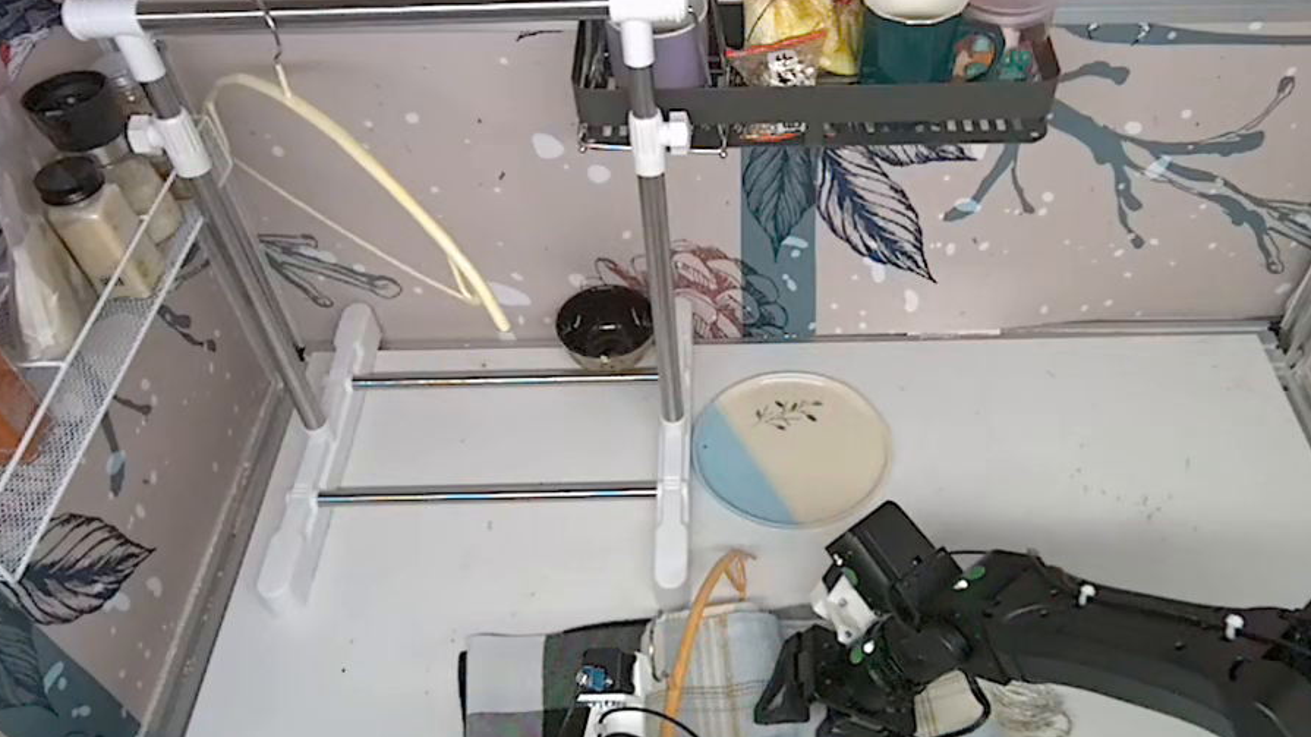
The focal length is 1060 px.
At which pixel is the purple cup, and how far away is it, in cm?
(683, 56), 83.3 cm
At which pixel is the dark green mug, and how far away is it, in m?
(920, 25), 0.807 m
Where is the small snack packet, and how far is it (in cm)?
(777, 62), 85.9 cm
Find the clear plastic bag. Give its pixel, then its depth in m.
(56, 318), 0.724 m
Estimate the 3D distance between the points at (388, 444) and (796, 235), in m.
0.51
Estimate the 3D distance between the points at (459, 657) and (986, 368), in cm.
65.2
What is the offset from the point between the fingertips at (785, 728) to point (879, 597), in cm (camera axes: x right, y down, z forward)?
6.2, -12.8, -12.0
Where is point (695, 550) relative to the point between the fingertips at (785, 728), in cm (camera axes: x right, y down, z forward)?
-8.2, -13.1, 15.7
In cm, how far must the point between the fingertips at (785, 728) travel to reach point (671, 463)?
30.9
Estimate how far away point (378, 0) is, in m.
0.75
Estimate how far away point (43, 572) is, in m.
0.86
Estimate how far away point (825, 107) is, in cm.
88.9
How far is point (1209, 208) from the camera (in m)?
1.19
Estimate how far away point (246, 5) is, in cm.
74.8
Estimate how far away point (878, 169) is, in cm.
115.1
